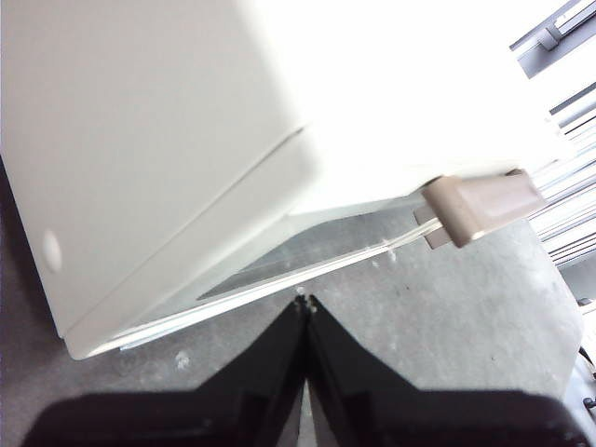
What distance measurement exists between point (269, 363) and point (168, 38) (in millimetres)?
87

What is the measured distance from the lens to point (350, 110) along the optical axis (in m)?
0.108

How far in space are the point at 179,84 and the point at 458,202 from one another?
10.5cm

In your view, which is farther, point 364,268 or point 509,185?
point 364,268

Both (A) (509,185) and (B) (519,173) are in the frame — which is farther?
(B) (519,173)

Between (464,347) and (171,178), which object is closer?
(171,178)

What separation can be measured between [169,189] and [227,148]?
0.027 m

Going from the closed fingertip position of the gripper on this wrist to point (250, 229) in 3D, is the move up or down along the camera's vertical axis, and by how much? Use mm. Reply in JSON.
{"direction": "up", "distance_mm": 28}

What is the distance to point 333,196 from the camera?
117 mm

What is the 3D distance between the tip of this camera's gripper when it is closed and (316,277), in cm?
25.9

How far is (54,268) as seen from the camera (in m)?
0.178

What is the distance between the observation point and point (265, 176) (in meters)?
0.102

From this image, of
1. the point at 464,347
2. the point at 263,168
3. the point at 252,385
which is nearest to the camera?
the point at 252,385

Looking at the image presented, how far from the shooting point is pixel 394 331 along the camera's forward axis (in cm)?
42.1

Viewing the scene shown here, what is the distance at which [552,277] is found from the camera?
0.869 metres

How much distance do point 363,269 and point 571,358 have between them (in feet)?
1.697

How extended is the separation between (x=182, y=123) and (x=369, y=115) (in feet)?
0.165

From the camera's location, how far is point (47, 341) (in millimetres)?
219

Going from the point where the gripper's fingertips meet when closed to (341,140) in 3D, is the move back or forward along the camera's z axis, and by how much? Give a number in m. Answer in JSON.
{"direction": "back", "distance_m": 0.024}

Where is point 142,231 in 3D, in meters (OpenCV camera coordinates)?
(-0.051, 0.002, 0.134)

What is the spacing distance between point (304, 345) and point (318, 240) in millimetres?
297

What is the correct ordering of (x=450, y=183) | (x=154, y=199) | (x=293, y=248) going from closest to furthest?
(x=154, y=199) → (x=450, y=183) → (x=293, y=248)

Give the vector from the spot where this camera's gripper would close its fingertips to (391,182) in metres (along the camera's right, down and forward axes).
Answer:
(0.026, -0.043, 0.010)

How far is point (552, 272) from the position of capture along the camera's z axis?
0.883 m

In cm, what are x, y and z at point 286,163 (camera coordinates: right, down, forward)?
(-0.4, -1.4, 9.8)

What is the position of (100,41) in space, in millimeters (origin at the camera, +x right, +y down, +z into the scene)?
(-64, -57, 132)

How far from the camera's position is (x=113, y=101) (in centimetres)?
13.2
